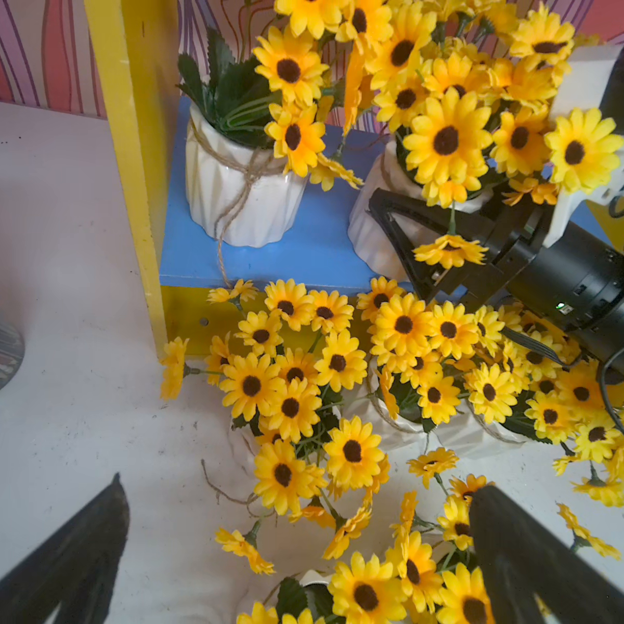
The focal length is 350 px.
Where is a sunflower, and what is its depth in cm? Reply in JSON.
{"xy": [289, 66], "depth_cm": 17.2}
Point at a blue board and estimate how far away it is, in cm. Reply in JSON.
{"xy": [313, 256], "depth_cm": 28.5}
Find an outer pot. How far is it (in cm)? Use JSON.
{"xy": [217, 183], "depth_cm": 22.5}
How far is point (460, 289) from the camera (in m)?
0.245
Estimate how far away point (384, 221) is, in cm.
24.4
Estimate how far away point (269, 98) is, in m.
0.188
